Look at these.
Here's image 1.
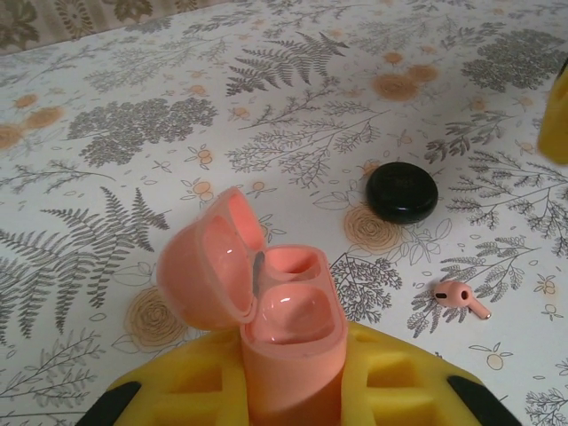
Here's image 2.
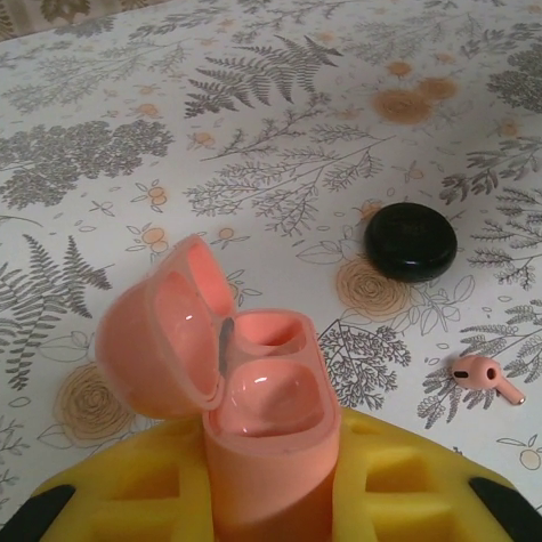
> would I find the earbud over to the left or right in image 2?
right
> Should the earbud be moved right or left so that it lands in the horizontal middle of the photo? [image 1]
left
